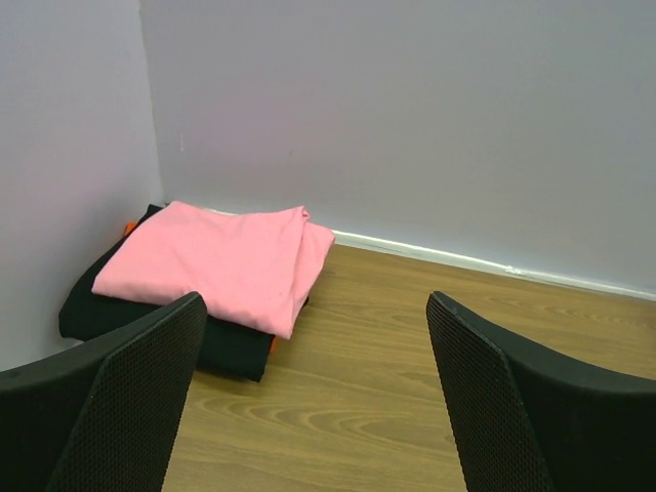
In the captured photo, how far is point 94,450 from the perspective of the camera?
0.081 meters

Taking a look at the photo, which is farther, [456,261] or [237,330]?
[456,261]

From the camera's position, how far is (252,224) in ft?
1.797

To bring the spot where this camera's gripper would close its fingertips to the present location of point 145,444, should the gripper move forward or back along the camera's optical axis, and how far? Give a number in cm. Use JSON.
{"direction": "back", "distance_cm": 4.7}

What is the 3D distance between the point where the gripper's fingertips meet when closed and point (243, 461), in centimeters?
31.3

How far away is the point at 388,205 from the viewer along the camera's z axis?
0.665m

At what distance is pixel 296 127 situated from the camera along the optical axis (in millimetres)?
598

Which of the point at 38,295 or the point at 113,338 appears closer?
the point at 113,338

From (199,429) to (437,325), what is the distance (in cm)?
35.3

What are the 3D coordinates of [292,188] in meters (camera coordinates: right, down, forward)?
(-0.063, -0.104, 0.664)

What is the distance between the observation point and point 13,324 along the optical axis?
1.287 feet

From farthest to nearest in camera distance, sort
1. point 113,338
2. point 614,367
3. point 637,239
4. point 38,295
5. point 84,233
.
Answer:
point 637,239 > point 614,367 > point 84,233 > point 38,295 > point 113,338

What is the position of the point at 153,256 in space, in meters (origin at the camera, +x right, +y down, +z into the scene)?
(-0.208, 0.007, 0.469)

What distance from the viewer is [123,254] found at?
45.7 cm

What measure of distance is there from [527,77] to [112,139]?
21.41 inches

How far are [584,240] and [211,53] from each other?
2.133ft

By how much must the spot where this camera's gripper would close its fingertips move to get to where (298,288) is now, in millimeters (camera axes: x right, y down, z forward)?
(-32, 27, 336)

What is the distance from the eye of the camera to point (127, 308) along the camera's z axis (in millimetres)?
432

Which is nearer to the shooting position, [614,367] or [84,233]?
[84,233]

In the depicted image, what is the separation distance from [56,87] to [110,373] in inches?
16.78

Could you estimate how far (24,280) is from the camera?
15.55 inches

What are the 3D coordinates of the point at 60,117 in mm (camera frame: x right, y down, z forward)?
(-278, -138, 409)

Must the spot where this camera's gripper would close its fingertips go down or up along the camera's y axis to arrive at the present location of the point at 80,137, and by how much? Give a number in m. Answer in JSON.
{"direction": "up", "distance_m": 0.145}

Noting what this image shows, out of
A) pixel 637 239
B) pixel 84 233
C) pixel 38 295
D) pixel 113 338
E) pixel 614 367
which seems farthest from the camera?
pixel 637 239

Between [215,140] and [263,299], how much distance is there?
0.308 meters

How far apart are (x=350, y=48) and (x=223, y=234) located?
29.4cm

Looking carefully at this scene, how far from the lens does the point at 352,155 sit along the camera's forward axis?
24.24 inches
